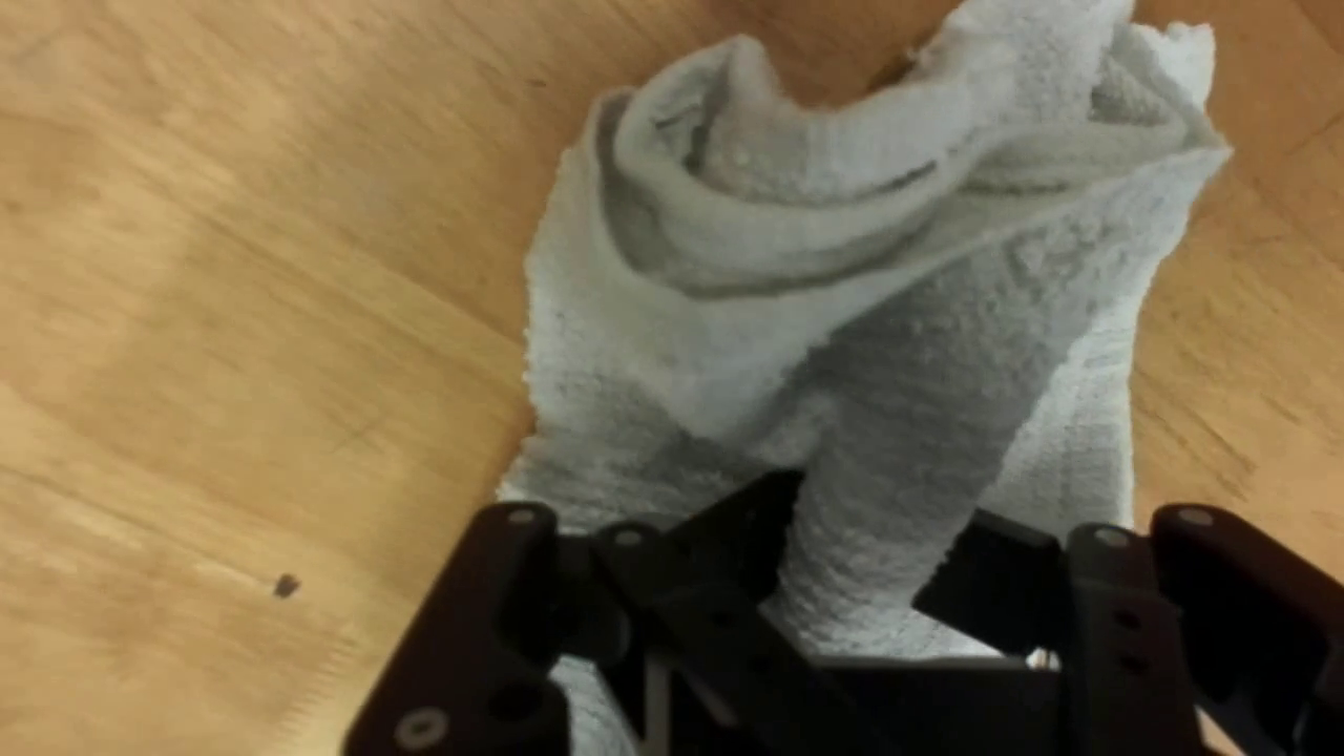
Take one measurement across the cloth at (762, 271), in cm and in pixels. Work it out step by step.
Physical span ~ 13.2 cm
Opposite edges: (545, 214), (1130, 368)
Apparent span = sqrt((1130 - 545)**2 + (368 - 214)**2) = 605 px
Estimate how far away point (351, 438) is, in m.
0.163
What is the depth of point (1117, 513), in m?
0.170
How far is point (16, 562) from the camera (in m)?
0.160
